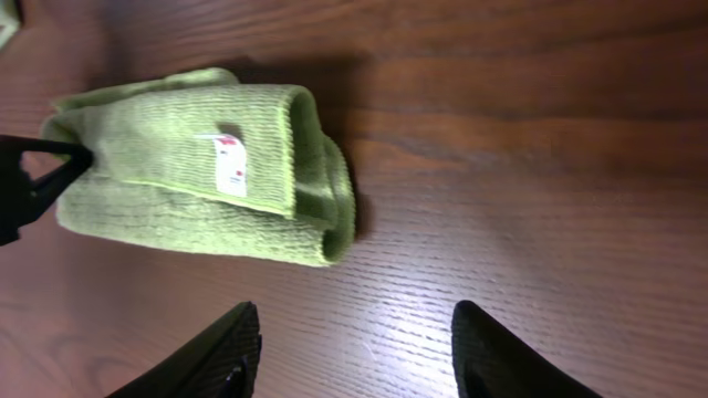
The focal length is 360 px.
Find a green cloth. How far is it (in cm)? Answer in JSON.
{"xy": [146, 200], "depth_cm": 24.9}
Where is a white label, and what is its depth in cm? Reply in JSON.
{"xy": [229, 147], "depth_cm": 18.2}
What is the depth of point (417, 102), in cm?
16.5
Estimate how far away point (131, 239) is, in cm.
26.3
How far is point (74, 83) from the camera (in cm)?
33.3
